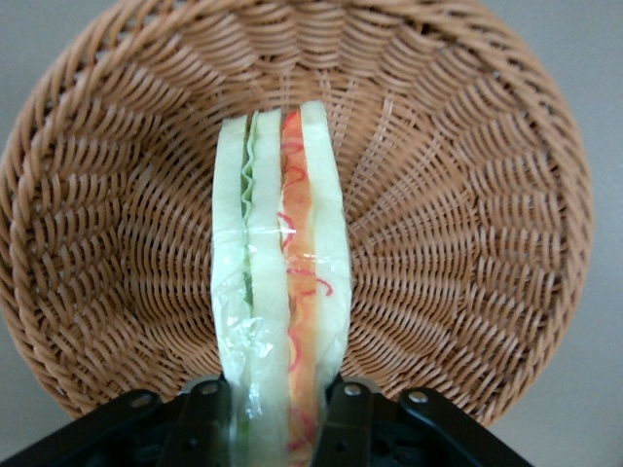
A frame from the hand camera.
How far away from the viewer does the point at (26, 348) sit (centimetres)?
18.6 centimetres or so.
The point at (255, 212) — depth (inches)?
I'd say 5.4 inches.
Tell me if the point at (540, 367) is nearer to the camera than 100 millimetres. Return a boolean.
false
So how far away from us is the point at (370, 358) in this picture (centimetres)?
Somewhere near 25.7 centimetres.
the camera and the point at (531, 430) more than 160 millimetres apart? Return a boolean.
true
